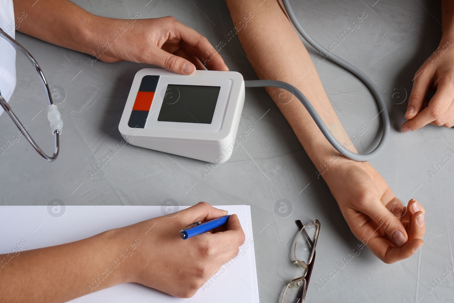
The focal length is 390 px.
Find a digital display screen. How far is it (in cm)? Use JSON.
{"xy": [189, 103], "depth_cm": 48.9}
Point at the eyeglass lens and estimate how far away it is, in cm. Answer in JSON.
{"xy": [305, 243], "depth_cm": 45.9}
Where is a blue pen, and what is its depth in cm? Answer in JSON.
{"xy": [202, 227], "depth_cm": 40.7}
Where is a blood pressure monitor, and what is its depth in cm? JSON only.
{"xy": [185, 113], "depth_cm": 48.2}
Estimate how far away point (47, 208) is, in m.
0.461
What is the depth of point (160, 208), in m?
0.463
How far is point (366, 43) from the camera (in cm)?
60.5
